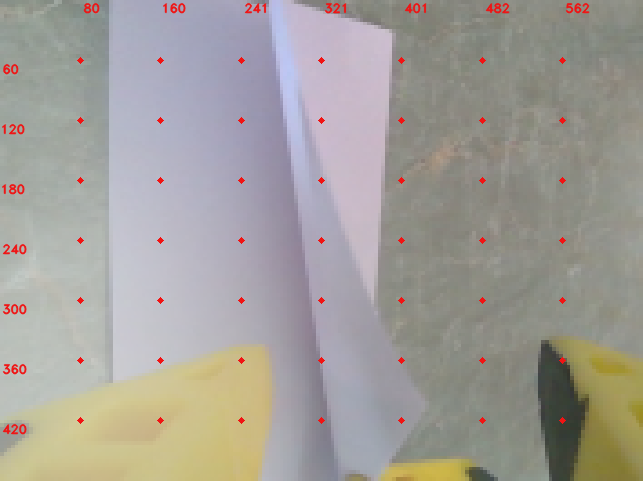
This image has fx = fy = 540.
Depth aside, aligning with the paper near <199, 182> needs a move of 0.05 m left and 0.01 m up.
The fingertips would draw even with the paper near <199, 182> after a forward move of 0.06 m.
